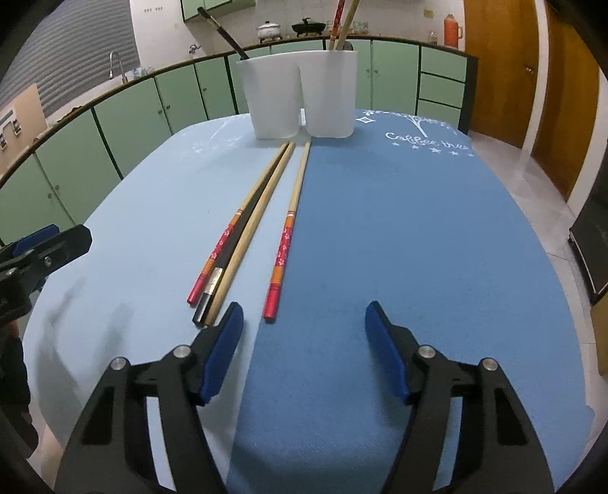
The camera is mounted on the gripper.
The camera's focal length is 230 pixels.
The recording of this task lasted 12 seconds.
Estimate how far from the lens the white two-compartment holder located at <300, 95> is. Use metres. 0.255 meters
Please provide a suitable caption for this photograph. A two-fingered gripper faces several chopsticks lying on a table in a kitchen.
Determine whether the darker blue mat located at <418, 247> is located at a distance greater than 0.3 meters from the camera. No
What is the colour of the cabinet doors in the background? Pale green
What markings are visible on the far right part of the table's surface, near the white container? White lettering and small white star shapes are printed there.
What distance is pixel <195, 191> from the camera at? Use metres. 0.227 meters
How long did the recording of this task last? 12 seconds
